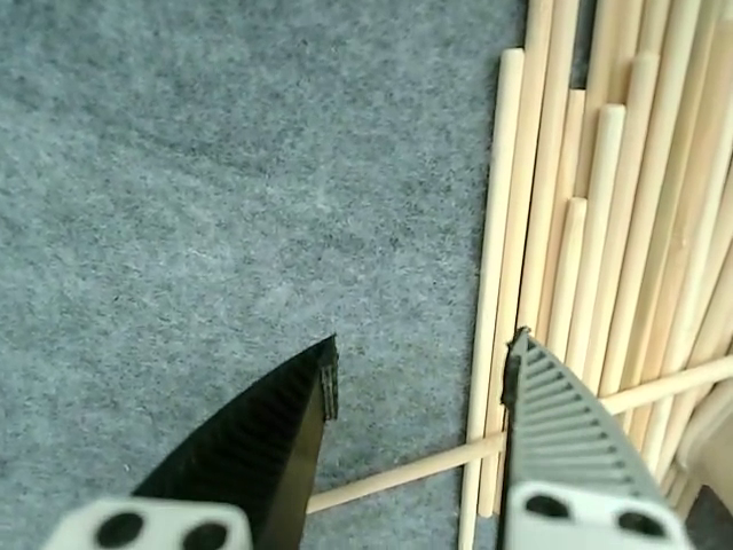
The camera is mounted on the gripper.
How far is the surface at <696, 516> from where the picture was taken?
=> The distance between the camera and the surface at <696, 516> comes out to 19.4 centimeters.
What depth does the camera see the surface at <655, 496> at?
=> Looking through the camera, the surface at <655, 496> is about 7.7 centimeters away.
What's the spatial distance between the surface at <630, 76> and the surface at <430, 93>?
=> The surface at <630, 76> and the surface at <430, 93> are 4.7 centimeters apart.
